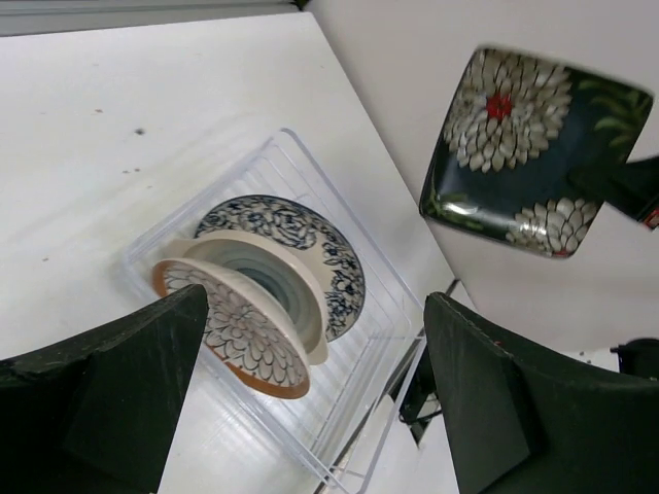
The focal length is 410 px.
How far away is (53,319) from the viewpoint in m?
0.42

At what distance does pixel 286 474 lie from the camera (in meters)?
0.55

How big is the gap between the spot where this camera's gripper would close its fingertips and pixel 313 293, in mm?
270

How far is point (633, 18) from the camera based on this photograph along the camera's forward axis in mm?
608

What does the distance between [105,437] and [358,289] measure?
389 mm

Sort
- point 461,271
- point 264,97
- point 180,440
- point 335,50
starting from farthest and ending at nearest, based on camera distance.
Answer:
1. point 461,271
2. point 335,50
3. point 264,97
4. point 180,440

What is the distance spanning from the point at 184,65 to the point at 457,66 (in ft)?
1.66

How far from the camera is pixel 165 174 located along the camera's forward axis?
54.6 cm

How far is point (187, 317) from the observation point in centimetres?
13.1

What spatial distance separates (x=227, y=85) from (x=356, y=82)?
1.200 ft

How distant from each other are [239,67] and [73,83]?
0.28 meters

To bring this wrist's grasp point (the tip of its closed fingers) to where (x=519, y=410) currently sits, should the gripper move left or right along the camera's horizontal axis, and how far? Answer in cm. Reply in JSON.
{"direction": "right", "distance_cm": 4.0}

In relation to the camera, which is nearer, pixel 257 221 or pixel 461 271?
pixel 257 221

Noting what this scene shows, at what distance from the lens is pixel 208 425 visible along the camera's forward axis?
0.50 m

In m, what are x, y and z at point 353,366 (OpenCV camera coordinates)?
(0.041, 0.198, 0.687)

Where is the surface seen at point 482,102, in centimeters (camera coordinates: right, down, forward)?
(15.8, -15.3, 41.6)

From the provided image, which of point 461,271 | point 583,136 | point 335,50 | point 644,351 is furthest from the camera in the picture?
point 461,271

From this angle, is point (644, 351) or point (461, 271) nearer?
point (644, 351)

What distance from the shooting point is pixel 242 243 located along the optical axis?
41.2cm

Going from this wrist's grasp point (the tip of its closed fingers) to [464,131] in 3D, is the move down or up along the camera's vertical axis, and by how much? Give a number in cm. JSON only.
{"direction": "up", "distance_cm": 14.3}

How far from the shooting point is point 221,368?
52.8cm

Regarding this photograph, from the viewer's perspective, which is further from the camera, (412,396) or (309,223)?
(412,396)

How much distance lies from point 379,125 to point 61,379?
36.88 inches

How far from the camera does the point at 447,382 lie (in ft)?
0.39

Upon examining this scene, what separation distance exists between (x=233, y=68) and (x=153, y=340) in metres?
0.67

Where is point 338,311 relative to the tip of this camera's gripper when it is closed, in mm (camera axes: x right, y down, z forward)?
(17, 57, 345)

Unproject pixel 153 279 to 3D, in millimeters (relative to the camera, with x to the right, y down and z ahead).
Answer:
(-190, 31, 437)
